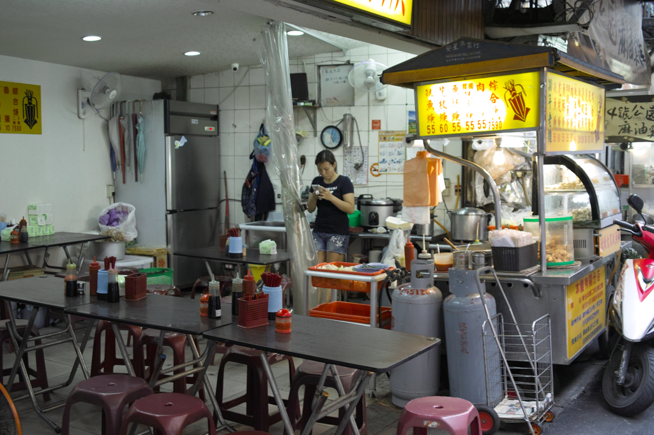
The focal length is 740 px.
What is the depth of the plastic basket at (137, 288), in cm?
407.2
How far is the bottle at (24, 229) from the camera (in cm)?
660.0
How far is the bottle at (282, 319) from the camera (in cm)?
332.9
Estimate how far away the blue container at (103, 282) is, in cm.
406.4
